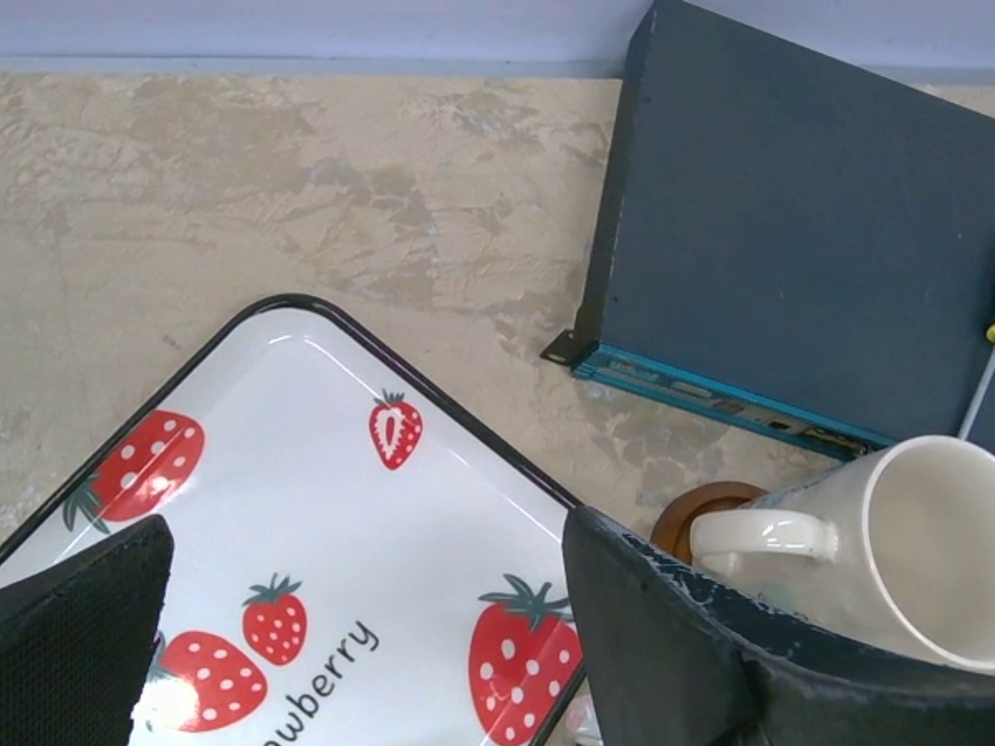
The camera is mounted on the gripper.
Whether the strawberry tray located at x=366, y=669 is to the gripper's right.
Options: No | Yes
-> No
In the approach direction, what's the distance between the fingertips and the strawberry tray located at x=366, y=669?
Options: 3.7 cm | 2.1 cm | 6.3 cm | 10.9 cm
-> 6.3 cm
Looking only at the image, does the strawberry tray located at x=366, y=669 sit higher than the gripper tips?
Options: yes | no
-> no
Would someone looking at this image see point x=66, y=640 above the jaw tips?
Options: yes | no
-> no
